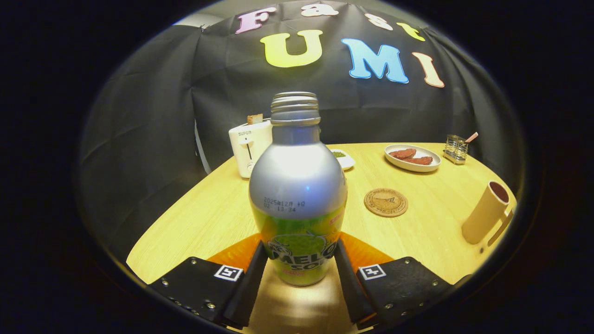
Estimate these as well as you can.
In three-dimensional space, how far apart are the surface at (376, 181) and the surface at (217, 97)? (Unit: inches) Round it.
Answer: approx 32 inches
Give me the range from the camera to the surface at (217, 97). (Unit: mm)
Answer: That's 598 millimetres.
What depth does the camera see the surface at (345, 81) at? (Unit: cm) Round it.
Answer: About 54 centimetres.
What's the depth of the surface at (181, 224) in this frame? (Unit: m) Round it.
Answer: 0.24 metres from the camera.
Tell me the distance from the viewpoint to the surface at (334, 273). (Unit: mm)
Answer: Close to 142 millimetres.
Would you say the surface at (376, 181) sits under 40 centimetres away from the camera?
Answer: Yes.
